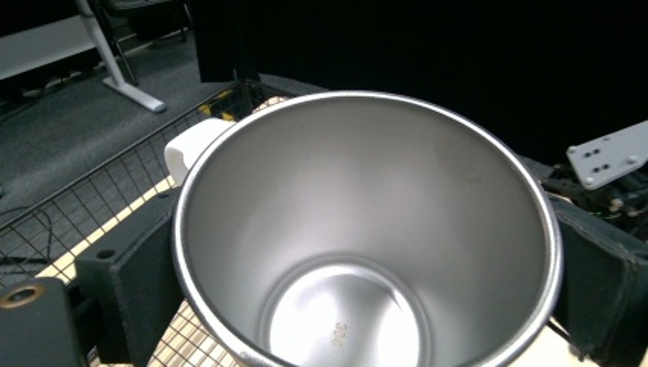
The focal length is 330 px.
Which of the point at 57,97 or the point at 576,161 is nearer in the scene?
the point at 576,161

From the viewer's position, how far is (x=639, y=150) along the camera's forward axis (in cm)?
28.5

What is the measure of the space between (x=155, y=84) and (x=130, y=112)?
0.308m

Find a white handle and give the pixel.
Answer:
(190, 146)

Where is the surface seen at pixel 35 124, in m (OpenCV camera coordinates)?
(-1.461, -0.300, 1.667)

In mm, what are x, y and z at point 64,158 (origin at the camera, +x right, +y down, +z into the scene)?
(-1165, -115, 1477)

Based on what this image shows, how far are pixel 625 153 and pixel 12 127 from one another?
2.284 metres

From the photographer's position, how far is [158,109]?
5.676ft

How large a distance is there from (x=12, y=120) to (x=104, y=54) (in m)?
0.574

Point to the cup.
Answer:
[367, 236]

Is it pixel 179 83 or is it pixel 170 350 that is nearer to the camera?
pixel 170 350

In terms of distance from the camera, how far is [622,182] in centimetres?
28.9

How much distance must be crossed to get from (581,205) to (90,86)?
2.376m

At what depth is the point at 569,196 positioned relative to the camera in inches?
14.55

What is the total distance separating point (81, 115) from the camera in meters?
1.728

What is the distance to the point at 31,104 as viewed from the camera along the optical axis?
180.0 cm

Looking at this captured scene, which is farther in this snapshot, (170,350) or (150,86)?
(150,86)

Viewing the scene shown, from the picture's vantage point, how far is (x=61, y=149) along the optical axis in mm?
1526

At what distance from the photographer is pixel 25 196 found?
1.306 m
